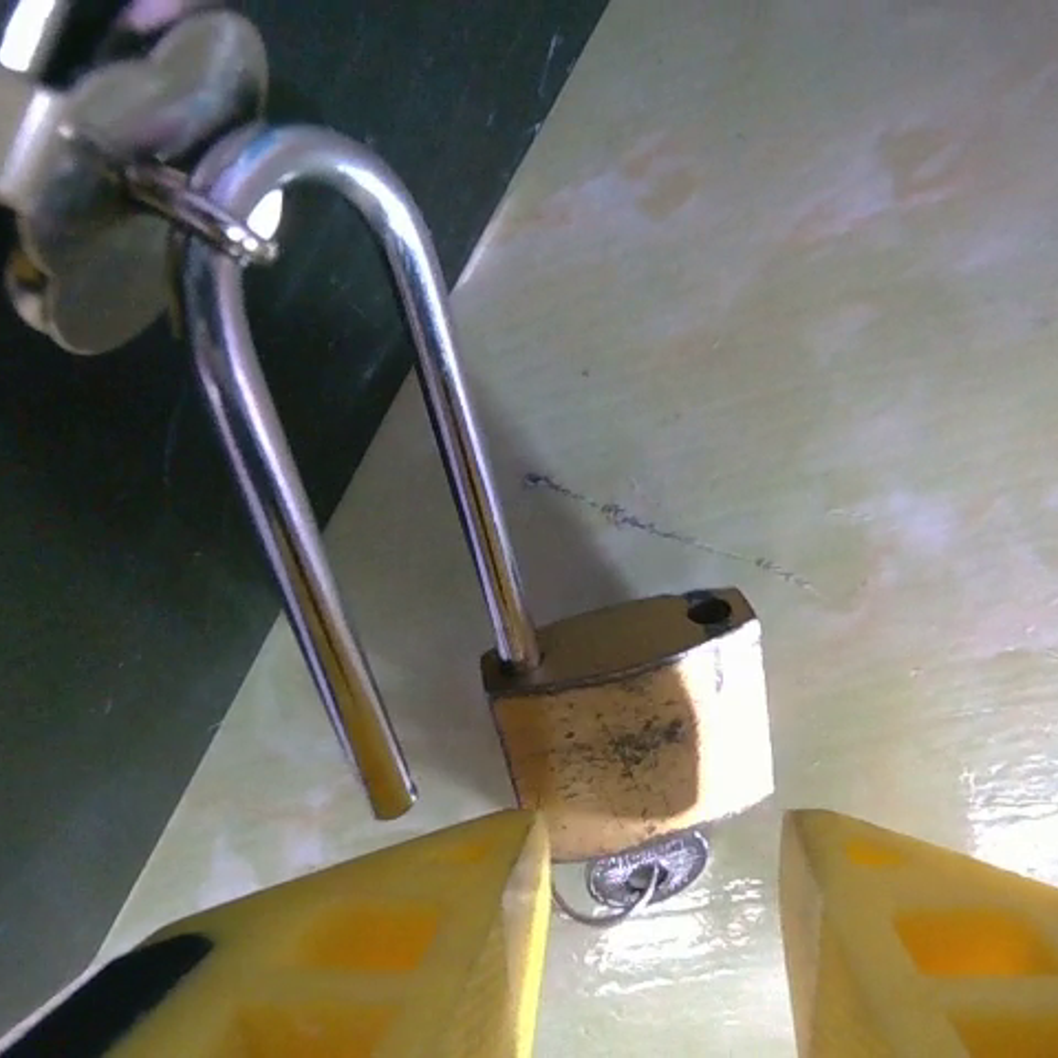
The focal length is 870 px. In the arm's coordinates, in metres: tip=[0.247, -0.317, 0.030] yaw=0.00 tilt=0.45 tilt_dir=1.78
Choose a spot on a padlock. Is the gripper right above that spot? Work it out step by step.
Padlock: pixel (631, 717)
Spot straight below the gripper: (662, 799)
Offset right in the picture ≈ -0.003 m
Offset up in the picture ≈ 0.011 m
Picture right, in the arm's axes = (cos(yaw), sin(yaw)) = (cos(0.00), sin(0.00)) = (1.000, 0.000)
Picture up, in the arm's axes = (-sin(yaw), cos(yaw)) = (0.000, 1.000)
Move = offset right × picture right + offset up × picture up = -0.003 × (1.000, 0.000) + 0.011 × (0.000, 1.000) = (-0.003, 0.011) m
Goal = tip + move = (0.247, -0.317) + (-0.003, 0.011) = (0.244, -0.306) m
Length of the move = √((-0.003)² + 0.011²) = 0.011 m
Lined up (within 0.02 m)? 0.011 < 0.02, so yes
